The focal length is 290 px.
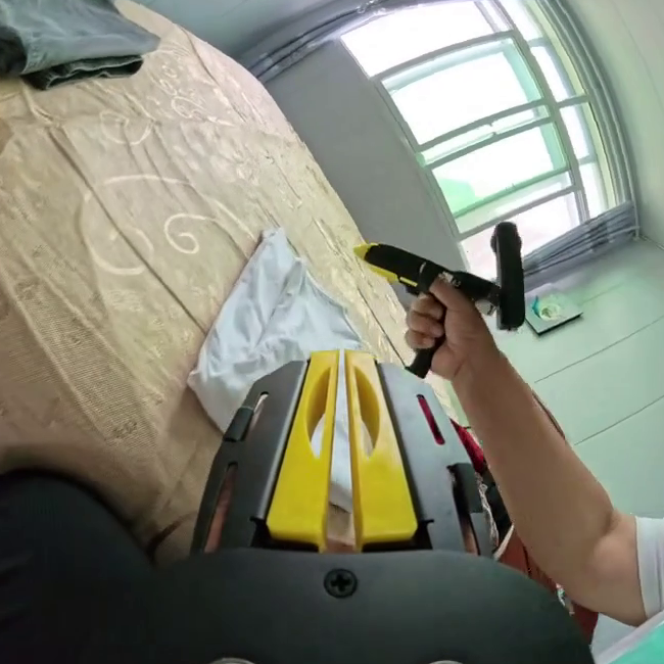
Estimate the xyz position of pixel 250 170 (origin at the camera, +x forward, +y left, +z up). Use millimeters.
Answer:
(571, 178, 357)

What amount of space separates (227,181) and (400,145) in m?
1.90

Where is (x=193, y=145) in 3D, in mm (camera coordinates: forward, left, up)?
(395, 229, 313)

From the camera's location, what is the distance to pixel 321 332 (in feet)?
1.52

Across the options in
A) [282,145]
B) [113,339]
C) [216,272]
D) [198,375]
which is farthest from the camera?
[282,145]

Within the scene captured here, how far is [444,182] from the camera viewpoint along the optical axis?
6.732ft

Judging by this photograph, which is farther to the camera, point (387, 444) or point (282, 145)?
point (282, 145)

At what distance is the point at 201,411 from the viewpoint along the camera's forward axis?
8.52 inches

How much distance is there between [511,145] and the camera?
70.90 inches

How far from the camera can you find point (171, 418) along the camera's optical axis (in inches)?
7.37

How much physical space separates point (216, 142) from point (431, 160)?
2006 millimetres

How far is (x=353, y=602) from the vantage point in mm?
38

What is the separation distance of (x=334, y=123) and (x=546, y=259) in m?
2.04

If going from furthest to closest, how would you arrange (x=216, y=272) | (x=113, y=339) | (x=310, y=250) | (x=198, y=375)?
1. (x=310, y=250)
2. (x=216, y=272)
3. (x=198, y=375)
4. (x=113, y=339)

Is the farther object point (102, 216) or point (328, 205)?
point (328, 205)

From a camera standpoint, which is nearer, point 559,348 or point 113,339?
point 113,339

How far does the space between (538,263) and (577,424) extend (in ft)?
4.88

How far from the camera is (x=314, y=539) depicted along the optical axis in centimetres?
5.6

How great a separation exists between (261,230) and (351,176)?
1799 mm

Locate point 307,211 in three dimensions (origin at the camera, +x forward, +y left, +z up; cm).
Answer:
(81.4, 7.2, 35.4)

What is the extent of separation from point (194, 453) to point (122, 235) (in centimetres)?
19.9

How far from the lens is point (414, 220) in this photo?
2141mm

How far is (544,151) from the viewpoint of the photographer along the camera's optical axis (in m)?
1.76
